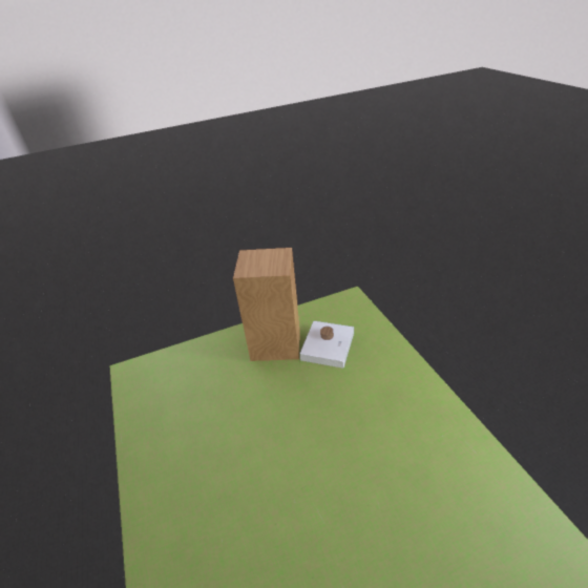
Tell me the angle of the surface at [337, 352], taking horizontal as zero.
About 1 deg
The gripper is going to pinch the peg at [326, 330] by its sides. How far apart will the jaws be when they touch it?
About 32mm
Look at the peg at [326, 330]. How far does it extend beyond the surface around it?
About 17mm
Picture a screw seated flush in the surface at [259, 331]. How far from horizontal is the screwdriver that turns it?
About 0 deg
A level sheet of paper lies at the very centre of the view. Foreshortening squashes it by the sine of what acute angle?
About 38 deg
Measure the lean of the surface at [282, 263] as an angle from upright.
About 90 deg
